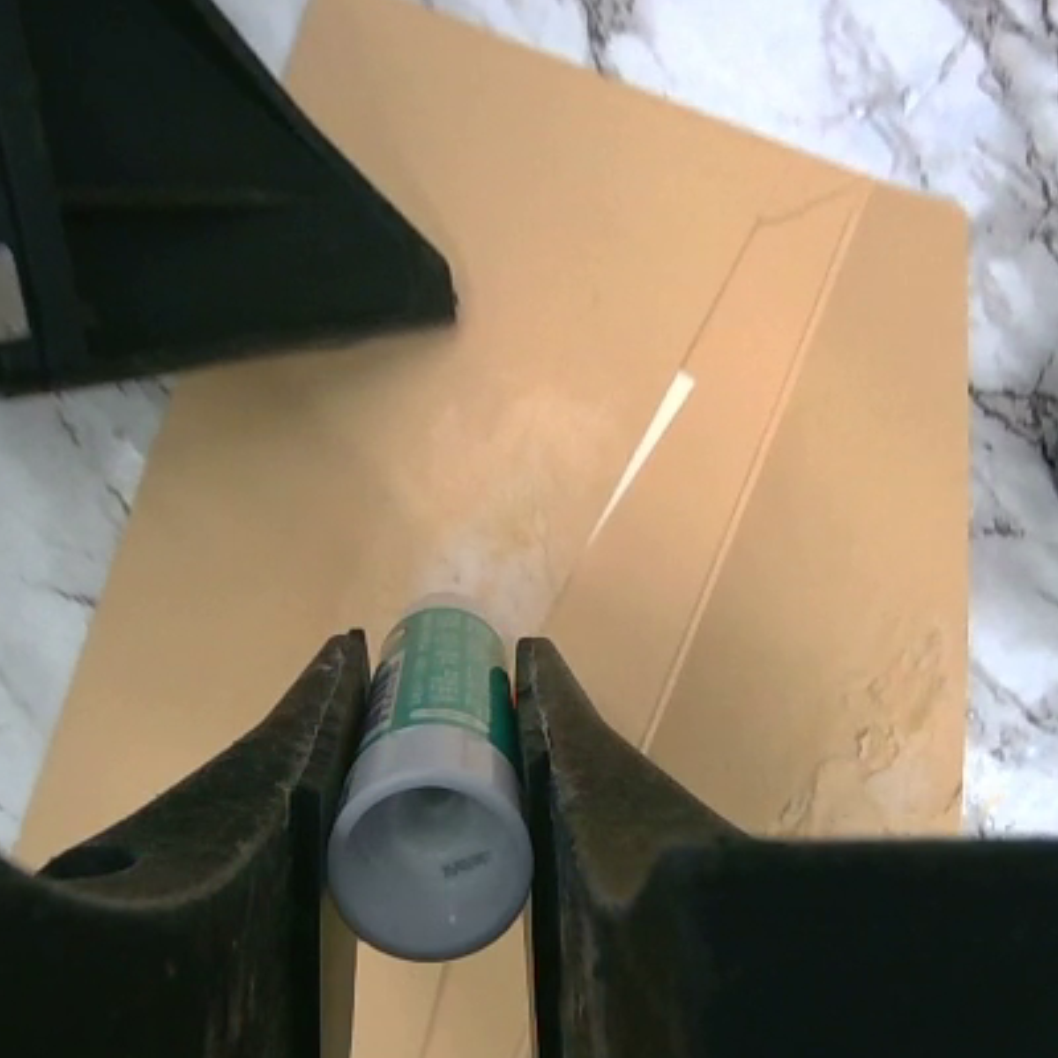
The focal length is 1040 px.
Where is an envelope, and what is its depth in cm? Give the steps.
Pixel: (678, 445)
Edge pixels: (170, 414), (963, 685)
Size in pixels = √((963 - 170)² + (685 - 414)²) = 838 px
Actual size ≈ 16.3 cm
Depth = focal length · actual size / size in pixels = 1040 · 16.3 / 838 = 20.2 cm
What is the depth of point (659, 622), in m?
0.201
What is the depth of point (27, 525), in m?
0.204
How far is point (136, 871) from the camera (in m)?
0.070
